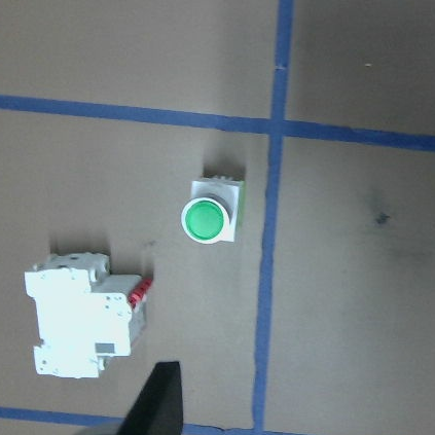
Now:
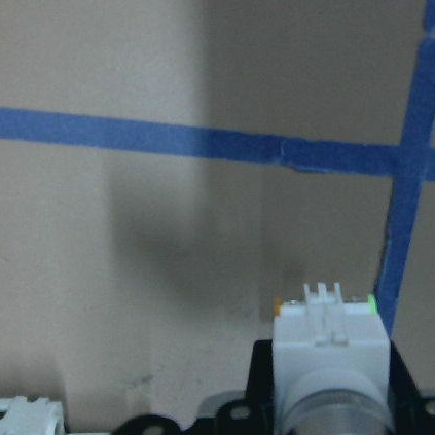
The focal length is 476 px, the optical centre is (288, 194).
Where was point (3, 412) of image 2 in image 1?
[76, 258]
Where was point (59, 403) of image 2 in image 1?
[107, 256]
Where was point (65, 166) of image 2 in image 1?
[116, 130]
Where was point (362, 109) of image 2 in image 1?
[251, 102]
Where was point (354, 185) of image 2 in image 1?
[250, 139]
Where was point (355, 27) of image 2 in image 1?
[245, 65]
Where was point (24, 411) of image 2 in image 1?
[90, 256]
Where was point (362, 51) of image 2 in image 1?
[249, 75]
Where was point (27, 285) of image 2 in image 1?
[95, 190]
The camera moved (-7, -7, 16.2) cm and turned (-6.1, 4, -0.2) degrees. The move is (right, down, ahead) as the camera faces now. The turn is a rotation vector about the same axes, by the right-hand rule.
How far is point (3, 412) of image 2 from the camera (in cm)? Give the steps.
Same point in image 1: (76, 258)
Lens distortion: small
Corrected for the turn = (76, 258) rotated by (6.1, -4, 0.2) degrees = (37, 207)
Disparity in y = 207 - 412 = -205 px
Pixels from centre = 207 - 194 = 13 px
Depth = (focal length × move down - pixels from centre × move ahead) / disparity = (476 × (-7) - 13 × 16.2) / (-205) = (-3332 - 210.6) / (-205) = -3542.6 / (-205) = 17.3 cm
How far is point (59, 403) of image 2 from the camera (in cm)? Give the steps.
Same point in image 1: (107, 256)
Lens distortion: small
Corrected for the turn = (107, 256) rotated by (6.1, -4, 0.2) degrees = (69, 205)
Disparity in y = 205 - 403 = -198 px
Pixels from centre = 205 - 194 = 11 px
Depth = (focal length × move down - pixels from centre × move ahead) / disparity = (476 × (-7) - 11 × 16.2) / (-198) = (-3332 - 178.2) / (-198) = -3510.2 / (-198) = 17.7 cm
